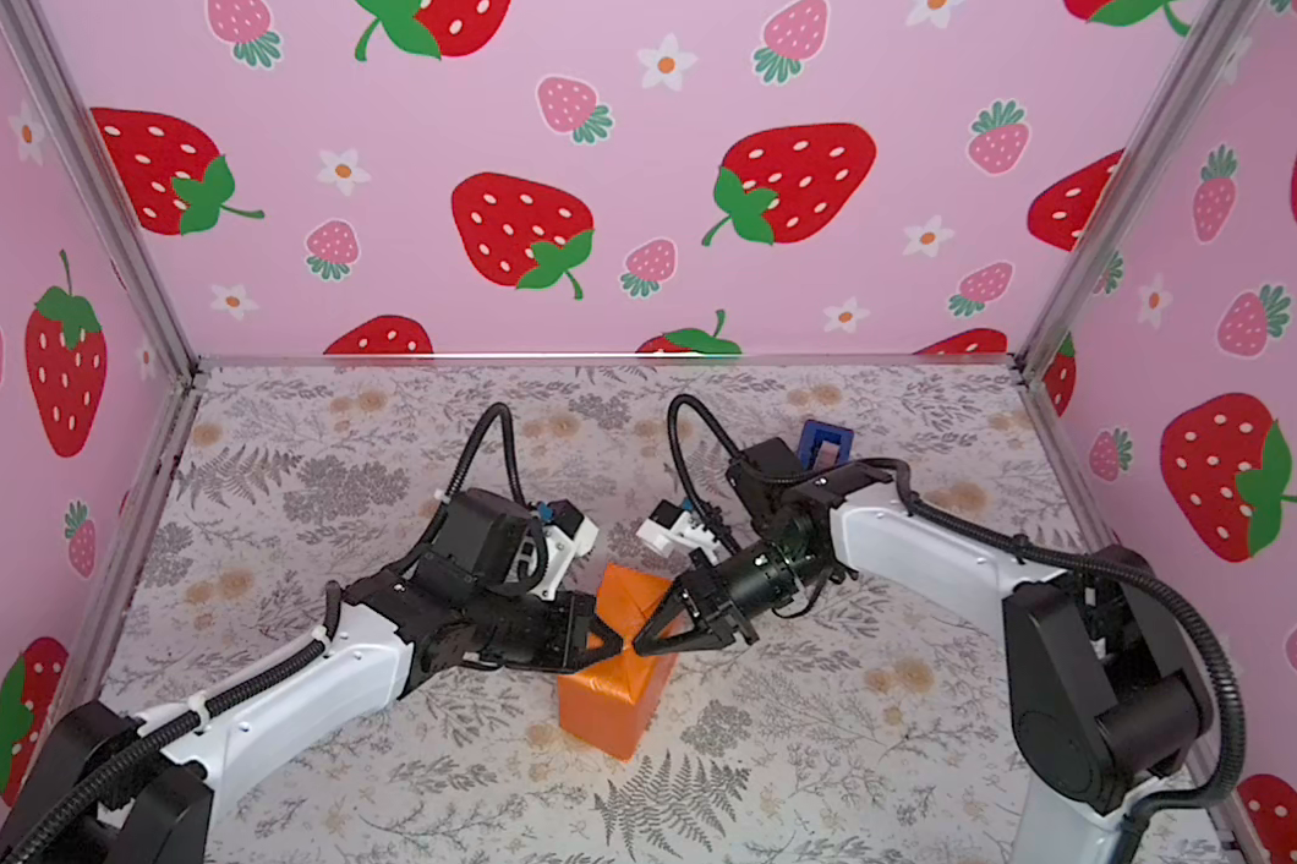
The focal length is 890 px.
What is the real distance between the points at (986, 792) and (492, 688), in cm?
50.0
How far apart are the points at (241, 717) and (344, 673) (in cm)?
8.0
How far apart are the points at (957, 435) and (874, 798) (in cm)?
51.0
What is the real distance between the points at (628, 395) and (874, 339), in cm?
36.4
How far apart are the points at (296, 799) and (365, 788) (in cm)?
6.5
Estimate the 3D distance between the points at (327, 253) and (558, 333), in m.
0.326
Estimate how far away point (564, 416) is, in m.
1.181
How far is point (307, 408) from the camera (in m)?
1.194
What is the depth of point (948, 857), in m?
0.829
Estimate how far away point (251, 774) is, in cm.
50.0
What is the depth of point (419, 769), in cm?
88.4
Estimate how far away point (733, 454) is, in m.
0.810
